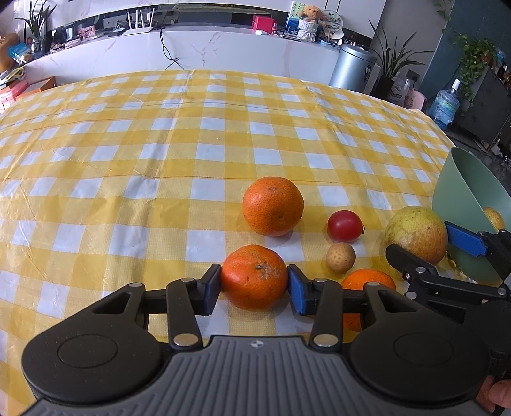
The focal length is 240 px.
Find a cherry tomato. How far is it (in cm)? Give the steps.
Position in the image: (345, 226)
Opposite edges: (337, 211), (352, 241)
Size in the image = sqrt((352 - 337)**2 + (241 - 211)**2) = 34 px
Physical size ~ 2.9 cm
Distance = focal length * physical size / size in the image = 240 * 2.9 / 34 = 20.5 cm
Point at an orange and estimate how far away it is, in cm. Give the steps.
Position in the image: (272, 201)
Opposite edges: (242, 203), (303, 209)
Size in the image = sqrt((303 - 242)**2 + (209 - 203)**2) = 61 px
Physical size ~ 4.7 cm
Distance = focal length * physical size / size in the image = 240 * 4.7 / 61 = 18.5 cm
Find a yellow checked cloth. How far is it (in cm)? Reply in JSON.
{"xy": [126, 176], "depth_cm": 20.8}
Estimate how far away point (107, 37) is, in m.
1.03
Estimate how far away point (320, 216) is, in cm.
21.8
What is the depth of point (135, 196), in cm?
19.5
